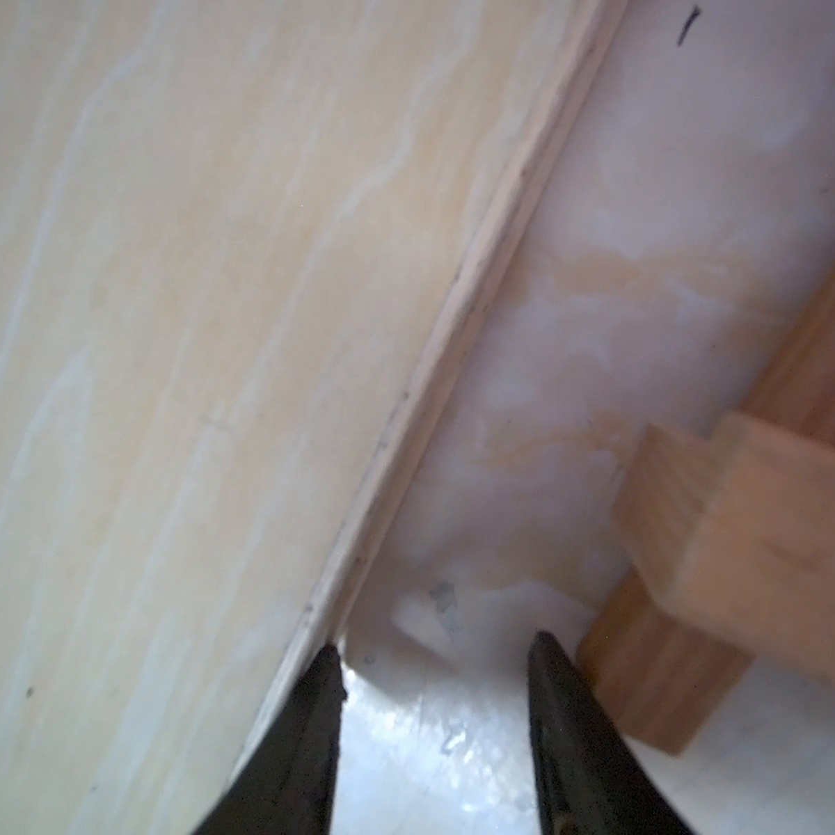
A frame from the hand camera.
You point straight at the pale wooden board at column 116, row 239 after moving 6.4 centimeters to the left and 7.4 centimeters up.
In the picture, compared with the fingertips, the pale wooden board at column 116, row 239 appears higher.
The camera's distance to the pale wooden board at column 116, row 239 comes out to 9.6 centimeters.
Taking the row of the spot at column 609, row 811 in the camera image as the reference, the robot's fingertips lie above it.
